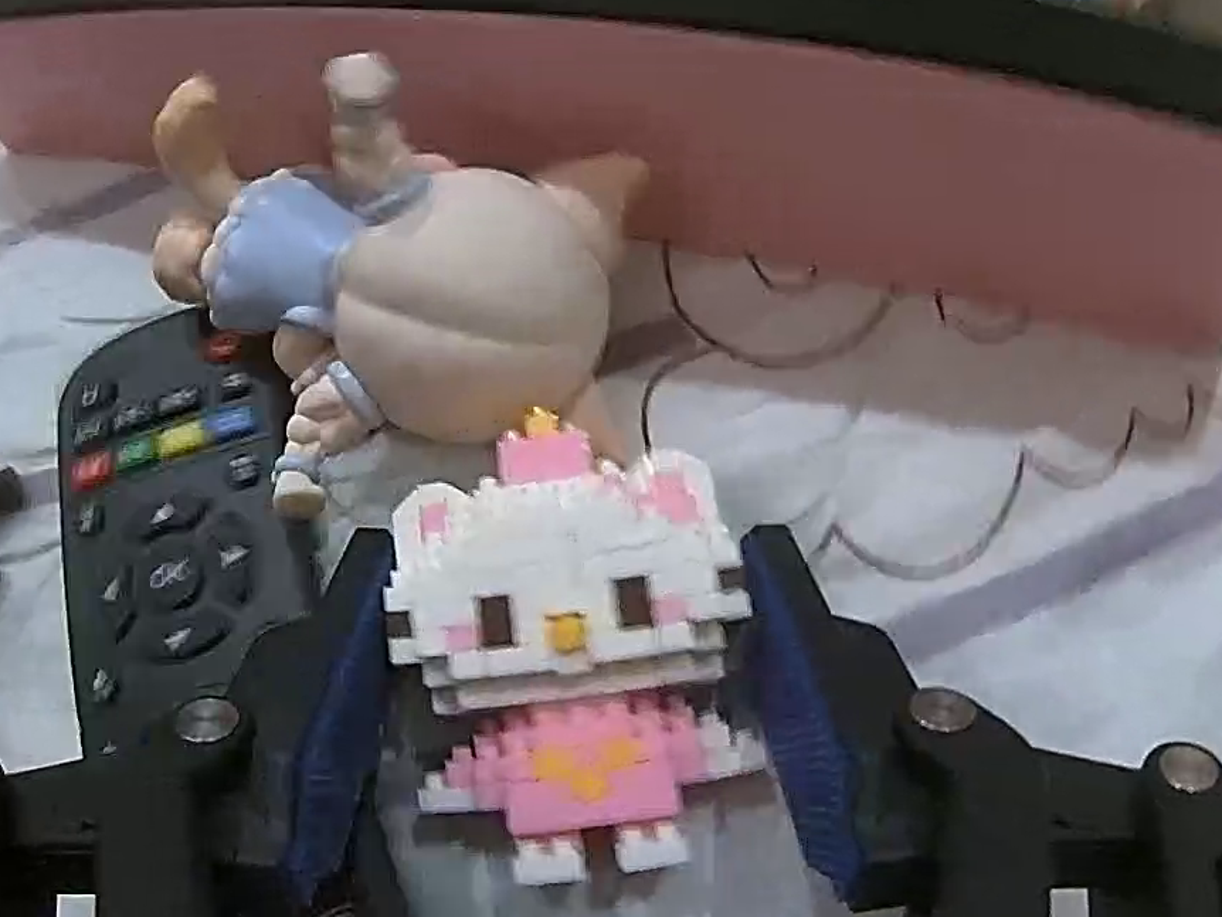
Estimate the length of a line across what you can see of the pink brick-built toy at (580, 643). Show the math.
Actual size ≈ 3.7 cm
Edge pixels: (421, 670), (739, 618)
Size in pixels = √((739 − 421)² + (670 − 618)²) = 322 px
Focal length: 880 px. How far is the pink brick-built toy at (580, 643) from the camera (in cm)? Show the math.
Distance from the camera = focal length × actual size ÷ size in pixels = 880 × 3.7 ÷ 322 = 10.1 cm
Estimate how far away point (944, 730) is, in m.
0.07
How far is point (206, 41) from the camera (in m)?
0.14
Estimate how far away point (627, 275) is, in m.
0.14
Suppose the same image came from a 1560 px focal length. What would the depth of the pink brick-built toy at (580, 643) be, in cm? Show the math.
Distance from the camera = focal length × actual size ÷ size in pixels = 1560 × 3.7 ÷ 322 = 17.9 cm
